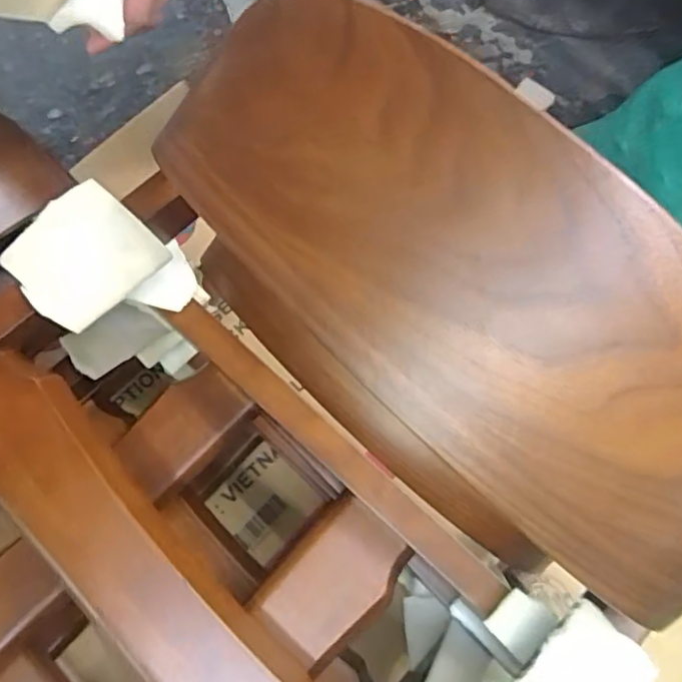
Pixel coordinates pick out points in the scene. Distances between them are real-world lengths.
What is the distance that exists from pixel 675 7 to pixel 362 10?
1240mm

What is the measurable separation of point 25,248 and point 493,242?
36.4 centimetres

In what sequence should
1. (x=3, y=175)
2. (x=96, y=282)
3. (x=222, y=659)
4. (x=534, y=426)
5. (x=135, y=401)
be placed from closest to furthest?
(x=534, y=426) → (x=222, y=659) → (x=96, y=282) → (x=3, y=175) → (x=135, y=401)

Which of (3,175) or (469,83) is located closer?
(469,83)

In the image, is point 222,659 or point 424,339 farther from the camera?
point 222,659

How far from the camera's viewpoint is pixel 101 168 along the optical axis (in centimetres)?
103.7

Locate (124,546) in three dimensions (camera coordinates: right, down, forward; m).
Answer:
(-0.156, 0.146, 0.454)

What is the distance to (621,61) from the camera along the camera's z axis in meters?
1.31

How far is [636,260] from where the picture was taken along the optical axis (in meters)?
0.29

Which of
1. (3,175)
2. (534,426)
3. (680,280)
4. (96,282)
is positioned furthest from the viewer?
(3,175)

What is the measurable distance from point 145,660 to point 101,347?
303 mm

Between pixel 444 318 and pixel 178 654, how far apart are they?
0.30m

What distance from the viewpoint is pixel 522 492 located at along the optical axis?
1.085 ft

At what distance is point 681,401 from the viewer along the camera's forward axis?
0.29m

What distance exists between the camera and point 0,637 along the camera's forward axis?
0.54 metres

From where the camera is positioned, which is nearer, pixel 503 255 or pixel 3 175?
pixel 503 255

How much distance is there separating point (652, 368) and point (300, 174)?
0.20m

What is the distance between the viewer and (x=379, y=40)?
0.33m

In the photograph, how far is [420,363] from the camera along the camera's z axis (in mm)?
333

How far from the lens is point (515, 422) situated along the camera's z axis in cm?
32.2

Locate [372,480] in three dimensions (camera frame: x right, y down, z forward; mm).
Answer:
(25, 114, 525)

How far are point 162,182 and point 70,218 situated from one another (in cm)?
7.9

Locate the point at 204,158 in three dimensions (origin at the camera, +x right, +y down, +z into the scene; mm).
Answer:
(-85, -114, 381)
